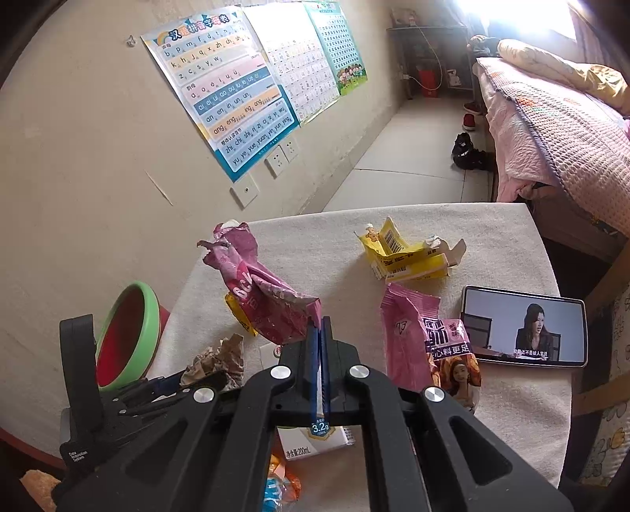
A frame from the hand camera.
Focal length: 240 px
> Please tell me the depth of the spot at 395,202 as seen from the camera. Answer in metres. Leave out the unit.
0.987
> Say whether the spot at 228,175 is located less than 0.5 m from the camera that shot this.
No.
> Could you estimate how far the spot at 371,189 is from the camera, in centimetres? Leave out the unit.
108.7
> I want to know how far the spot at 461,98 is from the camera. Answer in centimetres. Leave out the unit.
148.6
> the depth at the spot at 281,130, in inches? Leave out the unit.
31.5
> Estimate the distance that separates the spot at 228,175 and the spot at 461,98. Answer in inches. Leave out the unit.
84.4
